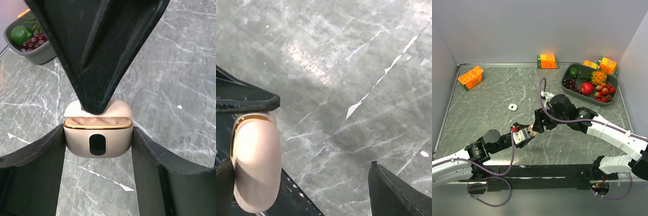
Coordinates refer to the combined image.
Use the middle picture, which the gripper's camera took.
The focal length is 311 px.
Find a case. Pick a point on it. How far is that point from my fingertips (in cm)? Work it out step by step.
Where the fingertips would meet: pixel (300, 170), depth ≈ 14.9 cm
Case: pixel (255, 161), depth ≈ 14.7 cm
Forward = object depth - fingertip depth = 14.7 - 14.9 = -0.2 cm
Right of the fingertips ≈ -2.1 cm
Down from the fingertips ≈ -0.4 cm
Total distance = sqrt(forward^2 + right^2 + down^2) = sqrt((-0.2)^2 + (-2.1)^2 + (-0.4)^2) = 2.1 cm
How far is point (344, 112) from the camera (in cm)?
34.3
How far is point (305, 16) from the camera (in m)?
0.353
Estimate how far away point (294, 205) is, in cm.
38.1
